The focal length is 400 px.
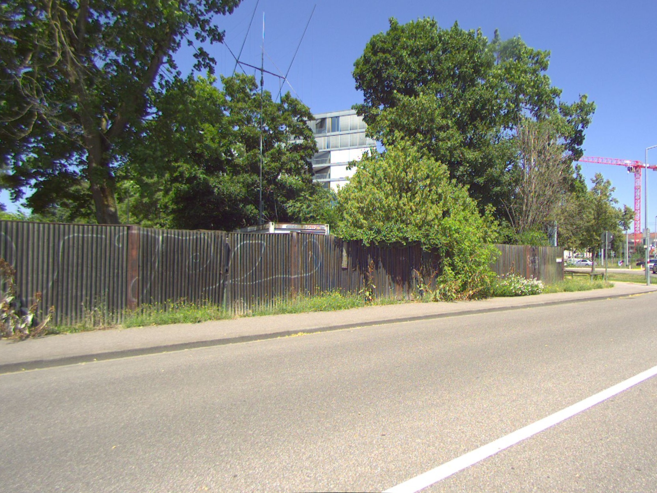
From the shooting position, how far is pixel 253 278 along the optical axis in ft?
34.0

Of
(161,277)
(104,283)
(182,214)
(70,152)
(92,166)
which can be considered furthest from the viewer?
(182,214)

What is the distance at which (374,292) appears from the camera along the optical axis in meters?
12.8

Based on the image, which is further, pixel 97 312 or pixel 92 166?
pixel 92 166

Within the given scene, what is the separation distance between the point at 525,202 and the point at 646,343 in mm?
14064

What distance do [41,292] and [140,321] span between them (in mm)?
1821

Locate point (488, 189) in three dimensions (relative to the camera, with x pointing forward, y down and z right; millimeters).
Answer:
(23134, -3169, 9312)

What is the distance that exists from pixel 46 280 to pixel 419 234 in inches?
409

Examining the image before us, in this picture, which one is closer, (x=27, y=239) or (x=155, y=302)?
(x=27, y=239)

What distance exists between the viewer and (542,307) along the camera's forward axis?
1197 cm

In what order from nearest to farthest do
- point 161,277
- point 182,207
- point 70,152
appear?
point 161,277, point 70,152, point 182,207

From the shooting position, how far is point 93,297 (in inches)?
331

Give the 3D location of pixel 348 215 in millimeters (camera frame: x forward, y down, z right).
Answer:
(17485, -1283, 885)

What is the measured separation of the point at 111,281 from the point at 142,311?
86cm

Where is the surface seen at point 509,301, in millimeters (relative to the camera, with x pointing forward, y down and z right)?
(12774, 1689, 5841)

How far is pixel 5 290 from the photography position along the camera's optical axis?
7.62 meters

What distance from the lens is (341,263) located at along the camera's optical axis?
39.6 feet

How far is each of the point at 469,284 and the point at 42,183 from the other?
18.0 meters

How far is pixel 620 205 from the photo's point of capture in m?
32.7

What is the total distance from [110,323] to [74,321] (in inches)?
25.5

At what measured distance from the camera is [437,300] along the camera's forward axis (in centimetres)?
1254

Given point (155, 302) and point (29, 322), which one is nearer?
point (29, 322)

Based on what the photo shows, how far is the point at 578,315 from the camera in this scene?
10.3 metres
